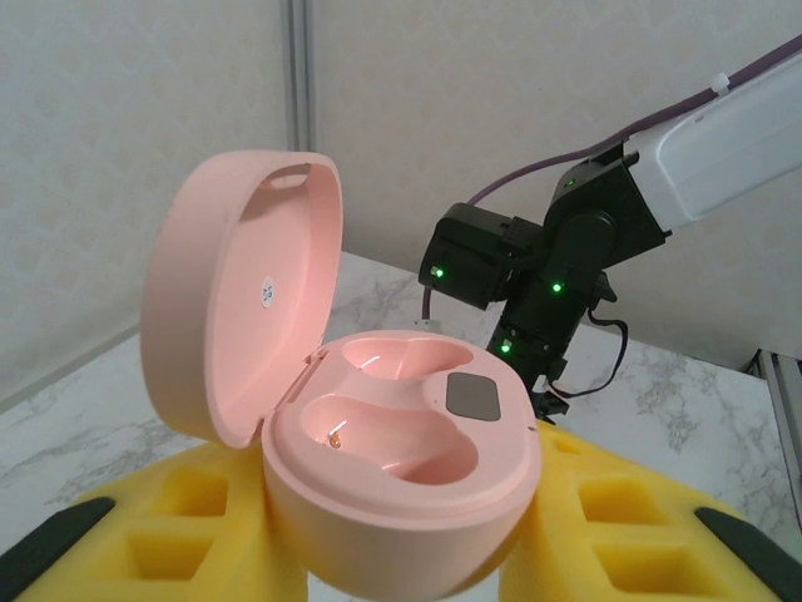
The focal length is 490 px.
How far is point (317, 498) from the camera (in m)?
0.063
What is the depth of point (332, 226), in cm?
12.1
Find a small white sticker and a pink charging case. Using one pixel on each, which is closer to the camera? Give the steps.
Small white sticker: at (268, 289), depth ≈ 10.2 cm
Pink charging case: at (396, 435), depth ≈ 8.0 cm
Comparison: 8.0 < 10.2
Closer: pink charging case
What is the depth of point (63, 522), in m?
0.060
